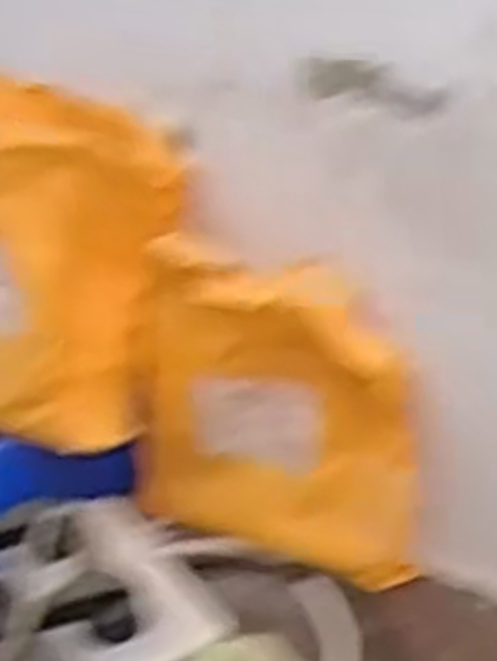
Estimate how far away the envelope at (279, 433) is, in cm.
73.1
